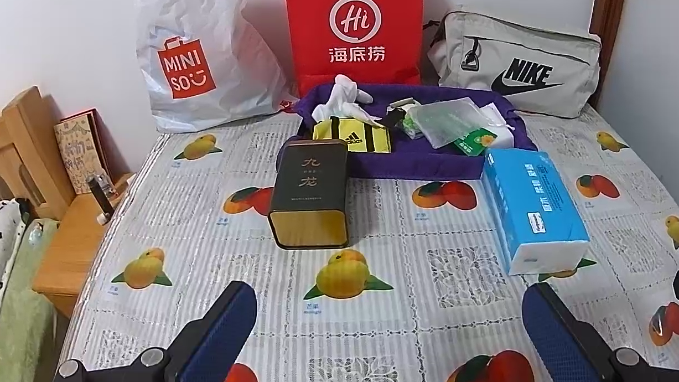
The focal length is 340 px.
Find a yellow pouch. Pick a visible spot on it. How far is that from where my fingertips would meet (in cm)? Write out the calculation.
Where the fingertips would meet: pixel (389, 278), depth: about 13.1 cm
Yellow pouch: pixel (362, 139), depth: about 47.3 cm
Ahead = object depth - fingertip depth = 47.3 - 13.1 = 34.2 cm
Right of the fingertips: about -3.8 cm
Down from the fingertips: about -10.7 cm
Straight-line distance = sqrt(ahead^2 + right^2 + down^2) = sqrt(34.2^2 + (-3.8)^2 + (-10.7)^2) = 36.0 cm
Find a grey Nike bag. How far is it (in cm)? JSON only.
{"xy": [547, 71], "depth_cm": 55.9}
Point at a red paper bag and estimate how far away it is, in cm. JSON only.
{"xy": [353, 4], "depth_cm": 49.1}
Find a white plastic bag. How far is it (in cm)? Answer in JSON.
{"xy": [208, 69], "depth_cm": 44.1}
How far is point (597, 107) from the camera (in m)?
0.779
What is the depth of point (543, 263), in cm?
33.1
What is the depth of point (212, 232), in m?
0.374
